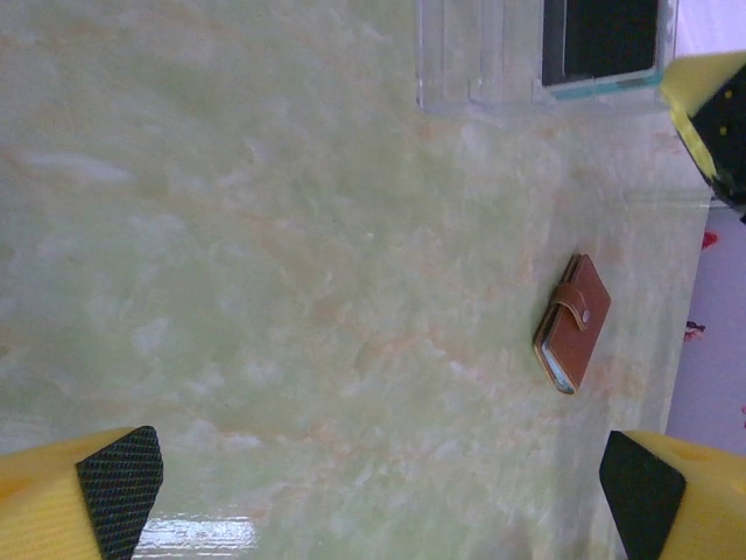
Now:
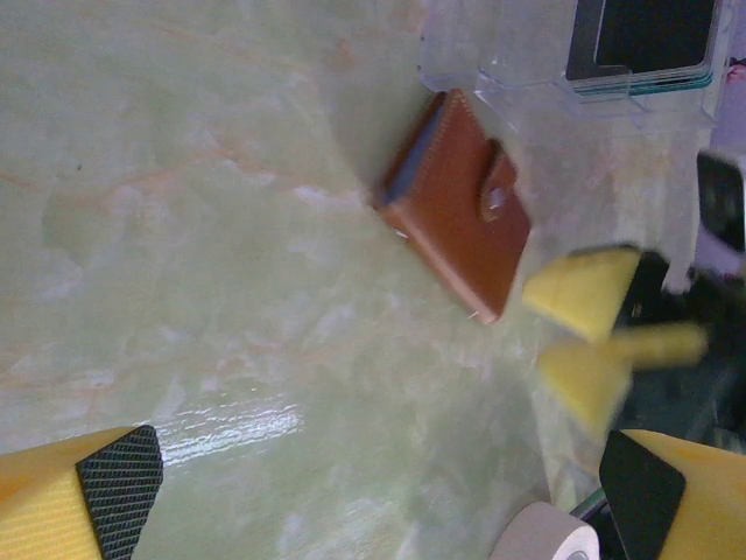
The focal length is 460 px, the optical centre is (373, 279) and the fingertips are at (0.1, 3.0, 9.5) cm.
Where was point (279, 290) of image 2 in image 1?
[428, 421]
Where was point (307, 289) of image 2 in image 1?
[439, 425]
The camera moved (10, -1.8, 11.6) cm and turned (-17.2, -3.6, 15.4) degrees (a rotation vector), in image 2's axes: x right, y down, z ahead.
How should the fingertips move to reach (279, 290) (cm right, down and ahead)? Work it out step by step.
In image 1: (428, 421)
Lens distortion: small
Without the rotation = (428, 421) rotated by (17.2, 3.6, -15.4) degrees = (471, 258)
Disparity in x = 471 − 279 = 192 px
Pixels from centre = 471 − 373 = 98 px
Depth = (focal length × move right − pixels from centre × move ahead) / disparity = (460 × 10 − 98 × 11.6) / 192 = (4600 − 1136.8) / 192 = 3463.2 / 192 = 18.0 cm
Right of the camera = (x − centre x) × depth / focal length = (279 − 373) × 18.0 / 460 = -3.7 cm
Down from the camera = (y − centre y) × depth / focal length = (290 − 279) × 18.0 / 460 = 0.4 cm
Offset = (right, down, depth) − fingertips = (-3.7, 0.4, 18.0) − (0.1, 3.0, 9.5) = (-3.8, -2.6, 8.5) cm
Between the fingers? no
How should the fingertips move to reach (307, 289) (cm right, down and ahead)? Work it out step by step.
In image 1: (439, 425)
Lens distortion: small
Without the rotation = (439, 425) rotated by (17.2, 3.6, -15.4) degrees = (483, 259)
Disparity in x = 483 − 307 = 176 px
Pixels from centre = 483 − 373 = 110 px
Depth = (focal length × move right − pixels from centre × move ahead) / disparity = (460 × 10 − 110 × 11.6) / 176 = (4600 − 1276) / 176 = 3324 / 176 = 18.9 cm
Right of the camera = (x − centre x) × depth / focal length = (307 − 373) × 18.9 / 460 = -2.7 cm
Down from the camera = (y − centre y) × depth / focal length = (289 − 279) × 18.9 / 460 = 0.4 cm
Offset = (right, down, depth) − fingertips = (-2.7, 0.4, 18.9) − (0.1, 3.0, 9.5) = (-2.8, -2.6, 9.4) cm
Between the fingers? no
